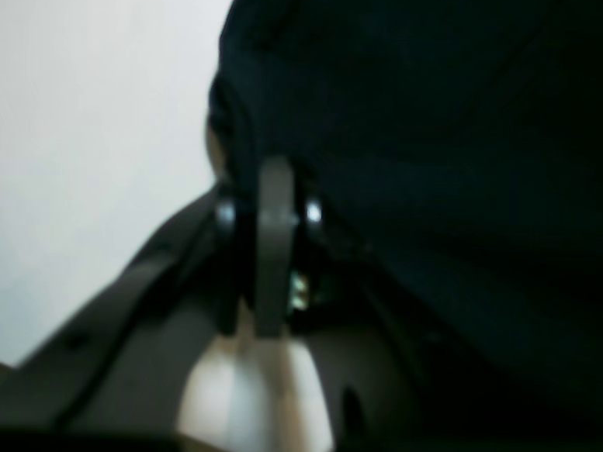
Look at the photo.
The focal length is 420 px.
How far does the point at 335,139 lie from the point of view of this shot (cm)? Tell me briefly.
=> Looking through the camera, the point at 335,139 is about 14.1 centimeters away.
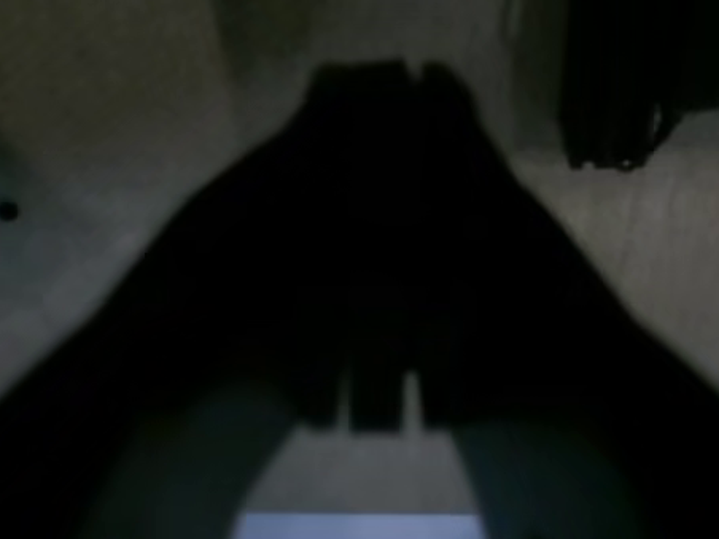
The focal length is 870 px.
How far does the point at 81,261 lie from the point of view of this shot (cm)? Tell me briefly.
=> Looking through the camera, the point at 81,261 is about 90.0 centimeters away.
